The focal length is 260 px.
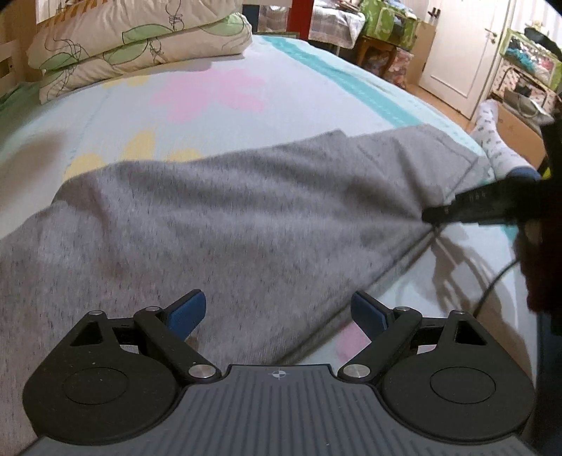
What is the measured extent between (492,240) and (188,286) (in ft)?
1.179

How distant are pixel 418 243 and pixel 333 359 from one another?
0.497 feet

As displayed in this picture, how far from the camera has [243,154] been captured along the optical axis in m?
0.285

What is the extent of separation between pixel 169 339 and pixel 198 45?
2.535ft

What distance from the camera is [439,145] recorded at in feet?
1.223

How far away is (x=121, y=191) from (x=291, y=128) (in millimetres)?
251

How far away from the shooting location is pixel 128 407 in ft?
0.138

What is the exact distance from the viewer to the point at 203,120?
0.355m

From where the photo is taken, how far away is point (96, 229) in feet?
0.643

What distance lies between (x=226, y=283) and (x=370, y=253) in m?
0.127

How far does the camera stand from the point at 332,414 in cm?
4.6

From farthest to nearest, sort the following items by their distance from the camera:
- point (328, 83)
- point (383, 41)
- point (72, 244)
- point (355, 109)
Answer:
point (383, 41) > point (328, 83) > point (355, 109) > point (72, 244)

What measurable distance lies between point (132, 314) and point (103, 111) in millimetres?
423

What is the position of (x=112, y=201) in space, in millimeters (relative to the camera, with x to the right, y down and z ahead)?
(-157, -30, 209)

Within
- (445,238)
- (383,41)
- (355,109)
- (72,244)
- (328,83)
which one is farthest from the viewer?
(383,41)

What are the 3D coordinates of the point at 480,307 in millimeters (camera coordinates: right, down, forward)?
(200, 74, 198)

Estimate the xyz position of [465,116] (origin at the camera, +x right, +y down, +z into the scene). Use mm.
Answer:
(1763, -1119, 1851)

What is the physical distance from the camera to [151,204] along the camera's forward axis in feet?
0.740

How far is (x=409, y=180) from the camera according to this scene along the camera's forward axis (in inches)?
12.27

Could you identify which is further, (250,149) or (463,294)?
(250,149)

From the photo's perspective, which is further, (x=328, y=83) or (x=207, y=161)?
(x=328, y=83)

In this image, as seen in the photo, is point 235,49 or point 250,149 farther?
point 235,49

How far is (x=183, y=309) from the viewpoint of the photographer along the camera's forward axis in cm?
11.1
